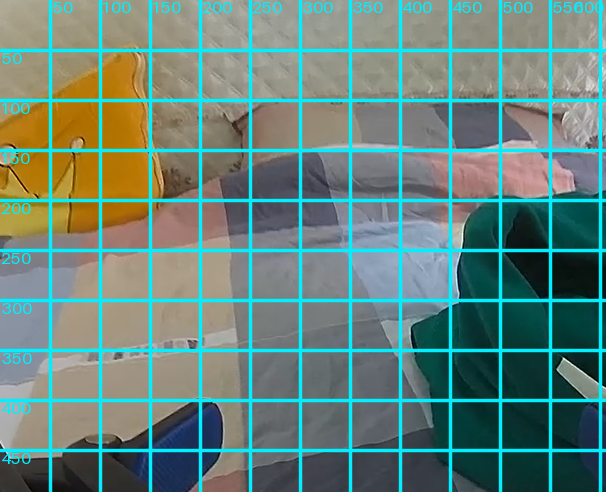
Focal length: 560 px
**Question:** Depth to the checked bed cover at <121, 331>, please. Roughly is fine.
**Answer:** 64 cm

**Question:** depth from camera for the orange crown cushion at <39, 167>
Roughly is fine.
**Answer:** 97 cm

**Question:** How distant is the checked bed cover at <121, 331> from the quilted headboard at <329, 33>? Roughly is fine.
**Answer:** 74 cm

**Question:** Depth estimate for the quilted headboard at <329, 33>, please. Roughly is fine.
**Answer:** 109 cm

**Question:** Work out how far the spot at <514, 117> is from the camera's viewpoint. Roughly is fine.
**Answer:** 110 cm

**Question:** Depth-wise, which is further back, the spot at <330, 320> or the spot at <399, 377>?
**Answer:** The spot at <330, 320>

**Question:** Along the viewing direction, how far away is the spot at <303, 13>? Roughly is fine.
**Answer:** 108 cm

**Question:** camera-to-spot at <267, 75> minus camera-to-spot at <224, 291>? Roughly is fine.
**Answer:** 40 cm

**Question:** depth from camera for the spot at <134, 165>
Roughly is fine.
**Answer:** 100 cm

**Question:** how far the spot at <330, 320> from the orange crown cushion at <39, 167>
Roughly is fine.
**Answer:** 67 cm

